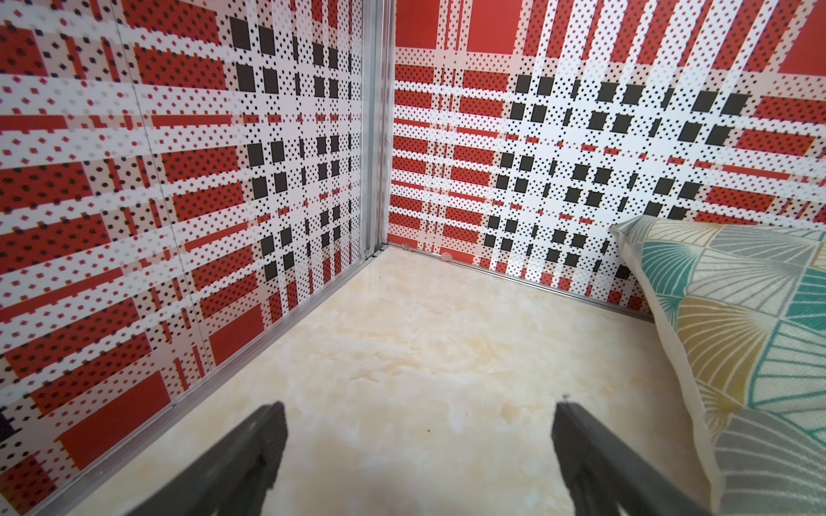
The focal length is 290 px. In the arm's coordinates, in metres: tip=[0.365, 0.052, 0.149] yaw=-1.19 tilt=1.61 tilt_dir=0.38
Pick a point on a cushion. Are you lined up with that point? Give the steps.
Cushion: at (732, 284)
Going straight down, the gripper lands: below the image
Gap right in the image ≈ 0.275 m
Gap up in the image ≈ 0.151 m
Image right, in the arm's axes = (cos(yaw), sin(yaw)) = (cos(-1.19), sin(-1.19)) = (0.372, -0.928)
Image up, in the arm's axes = (-sin(yaw), cos(yaw)) = (0.928, 0.372)
Move = gap right · image right + gap up · image up = 0.275 · (0.372, -0.928) + 0.151 · (0.928, 0.372) = (0.242, -0.199) m
Target = tip + move = (0.365, 0.052) + (0.242, -0.199) = (0.607, -0.147) m
Distance to move = √(0.242² + (-0.199)²) = 0.313 m
Lined up (within 0.02 m)? 0.313 ≥ 0.02, so no
